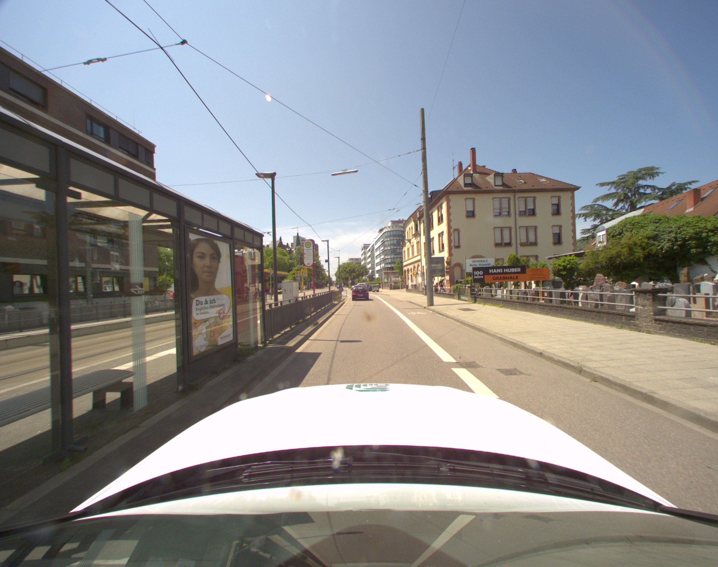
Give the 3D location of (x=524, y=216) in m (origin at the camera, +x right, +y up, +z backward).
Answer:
(18.14, 7.26, -30.30)

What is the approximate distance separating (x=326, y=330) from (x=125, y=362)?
5080 mm

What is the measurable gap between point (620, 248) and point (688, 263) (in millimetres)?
3101

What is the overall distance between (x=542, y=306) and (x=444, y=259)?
2073 centimetres

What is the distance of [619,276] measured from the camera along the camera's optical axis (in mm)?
17251

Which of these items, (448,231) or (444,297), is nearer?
(444,297)

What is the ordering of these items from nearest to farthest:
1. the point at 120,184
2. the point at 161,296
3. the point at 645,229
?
1. the point at 120,184
2. the point at 645,229
3. the point at 161,296

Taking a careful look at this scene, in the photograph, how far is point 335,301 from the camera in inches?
851

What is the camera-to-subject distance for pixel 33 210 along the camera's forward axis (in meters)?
3.46

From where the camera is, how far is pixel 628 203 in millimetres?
61194

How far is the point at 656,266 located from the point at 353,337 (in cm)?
2012

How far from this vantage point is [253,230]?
6372mm

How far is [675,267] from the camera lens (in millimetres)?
16053

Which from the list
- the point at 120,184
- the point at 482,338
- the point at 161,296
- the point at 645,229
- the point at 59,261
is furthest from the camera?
the point at 161,296

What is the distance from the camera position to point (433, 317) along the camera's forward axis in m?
12.0

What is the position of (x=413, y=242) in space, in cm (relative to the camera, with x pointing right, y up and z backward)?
(872, 691, -4751)

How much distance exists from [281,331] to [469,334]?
5.55 metres

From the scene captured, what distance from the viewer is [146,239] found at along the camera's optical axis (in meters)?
3.04

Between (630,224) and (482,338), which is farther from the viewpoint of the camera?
(630,224)

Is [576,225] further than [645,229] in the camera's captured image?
Yes

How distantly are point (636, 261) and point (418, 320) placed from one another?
15165mm

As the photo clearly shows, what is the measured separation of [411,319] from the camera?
11.4 metres

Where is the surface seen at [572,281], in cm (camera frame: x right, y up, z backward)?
(1423, 2, -1834)
